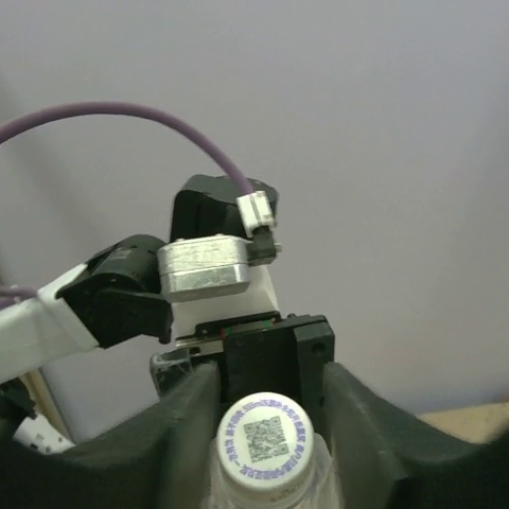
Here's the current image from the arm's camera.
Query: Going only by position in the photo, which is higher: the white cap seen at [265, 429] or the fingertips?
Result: The fingertips.
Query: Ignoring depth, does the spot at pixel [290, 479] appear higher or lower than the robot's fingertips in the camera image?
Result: Lower.
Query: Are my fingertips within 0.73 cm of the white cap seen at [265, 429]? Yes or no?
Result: No.
